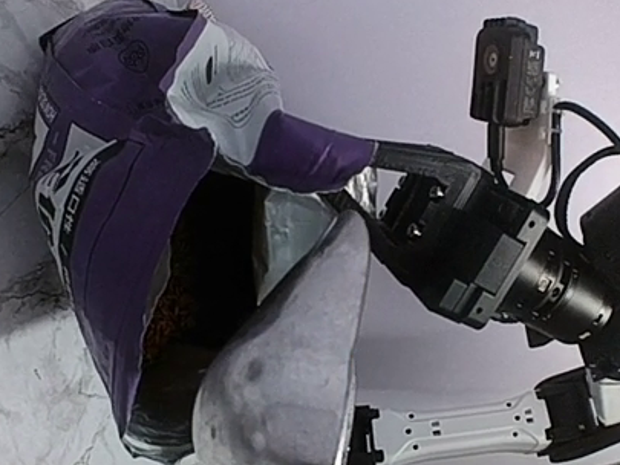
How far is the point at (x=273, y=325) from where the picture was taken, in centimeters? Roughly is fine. 11 centimeters.
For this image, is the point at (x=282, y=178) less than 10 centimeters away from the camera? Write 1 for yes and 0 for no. 0
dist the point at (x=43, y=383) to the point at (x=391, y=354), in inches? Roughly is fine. 21 inches.
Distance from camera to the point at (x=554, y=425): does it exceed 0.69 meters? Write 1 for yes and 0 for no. 0
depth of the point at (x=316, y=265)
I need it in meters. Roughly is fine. 0.13 meters.
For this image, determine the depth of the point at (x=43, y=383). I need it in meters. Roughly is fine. 0.30 meters.
